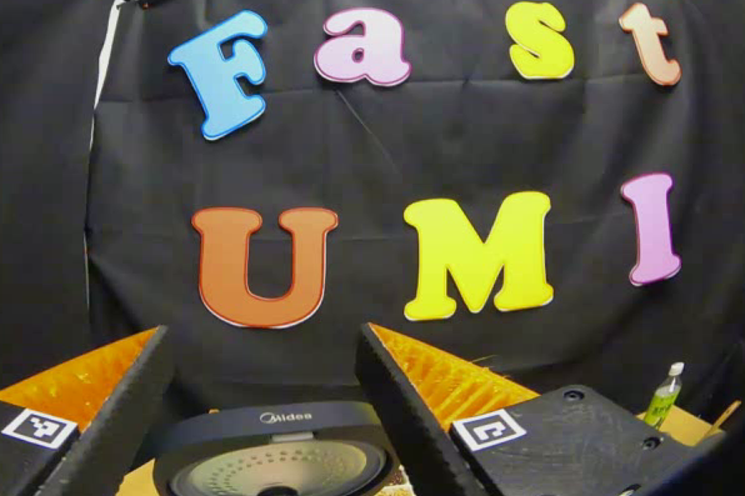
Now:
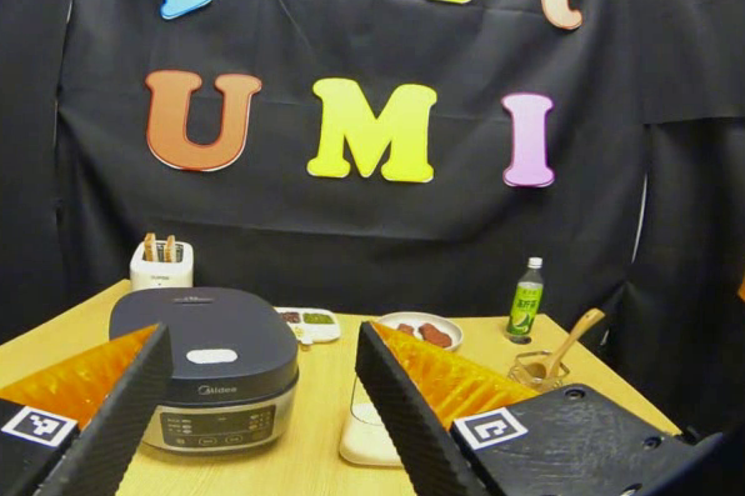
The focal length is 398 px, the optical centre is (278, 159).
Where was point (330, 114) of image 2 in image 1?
[428, 245]
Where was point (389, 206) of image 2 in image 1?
[504, 339]
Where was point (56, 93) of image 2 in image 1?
[85, 235]
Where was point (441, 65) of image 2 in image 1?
[550, 161]
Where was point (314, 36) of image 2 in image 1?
[396, 149]
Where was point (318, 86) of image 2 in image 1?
[410, 213]
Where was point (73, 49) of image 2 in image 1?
[100, 177]
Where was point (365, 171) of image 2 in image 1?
[475, 306]
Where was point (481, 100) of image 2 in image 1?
[599, 195]
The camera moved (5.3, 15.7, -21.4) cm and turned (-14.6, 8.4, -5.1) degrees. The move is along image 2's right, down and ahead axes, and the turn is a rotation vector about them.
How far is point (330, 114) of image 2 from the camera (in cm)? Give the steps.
Same point in image 1: (428, 245)
Lens distortion: too large to triangulate
Depth ≈ 107.4 cm
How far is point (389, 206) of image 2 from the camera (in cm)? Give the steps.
Same point in image 1: (504, 339)
Lens distortion: too large to triangulate
Depth ≈ 105.2 cm
